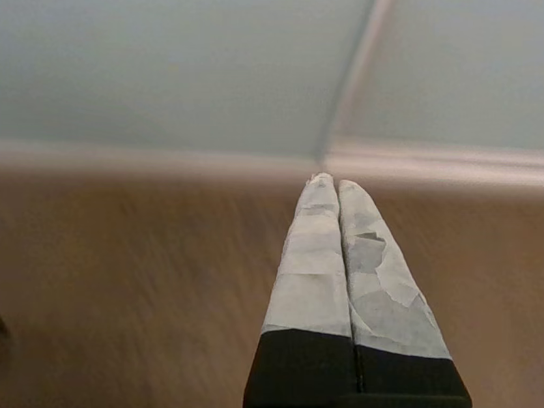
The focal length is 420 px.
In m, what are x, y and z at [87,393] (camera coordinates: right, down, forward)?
(-0.289, 0.298, 0.665)

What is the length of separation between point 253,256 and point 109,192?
28.8 centimetres

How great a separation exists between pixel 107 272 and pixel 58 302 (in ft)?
0.29

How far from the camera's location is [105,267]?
741 millimetres

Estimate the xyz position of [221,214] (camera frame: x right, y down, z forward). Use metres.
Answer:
(-0.092, 0.019, 0.785)

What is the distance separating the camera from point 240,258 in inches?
29.81

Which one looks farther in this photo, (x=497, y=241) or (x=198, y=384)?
(x=497, y=241)

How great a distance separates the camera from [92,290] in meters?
0.72

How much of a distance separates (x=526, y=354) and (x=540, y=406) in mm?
85

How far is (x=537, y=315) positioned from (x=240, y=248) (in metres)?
0.56

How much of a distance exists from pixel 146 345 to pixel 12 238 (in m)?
0.31

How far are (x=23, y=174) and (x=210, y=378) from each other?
0.51 metres

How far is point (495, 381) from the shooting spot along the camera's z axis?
68.7 cm

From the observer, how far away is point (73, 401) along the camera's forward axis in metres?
0.66

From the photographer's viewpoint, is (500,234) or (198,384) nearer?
(198,384)

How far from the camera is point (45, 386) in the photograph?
66.6cm

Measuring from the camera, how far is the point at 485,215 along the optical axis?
2.648ft

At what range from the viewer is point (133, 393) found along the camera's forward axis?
2.188 feet

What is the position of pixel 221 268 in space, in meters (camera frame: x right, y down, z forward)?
(-0.089, 0.115, 0.749)

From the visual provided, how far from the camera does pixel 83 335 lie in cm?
69.7
